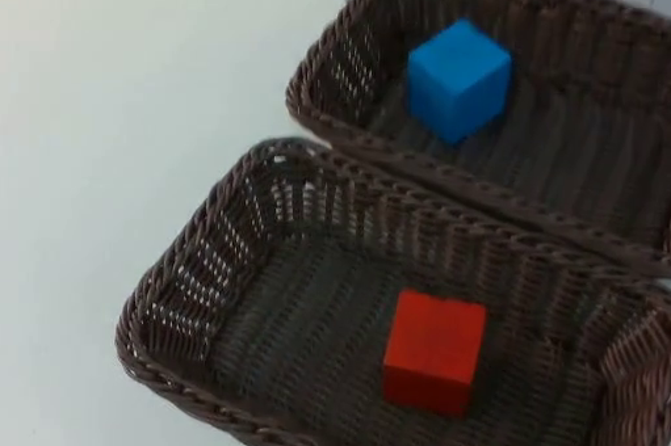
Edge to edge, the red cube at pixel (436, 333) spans 48 millimeters.
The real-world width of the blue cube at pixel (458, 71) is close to 74 millimeters.
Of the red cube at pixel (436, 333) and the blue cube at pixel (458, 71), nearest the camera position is the red cube.
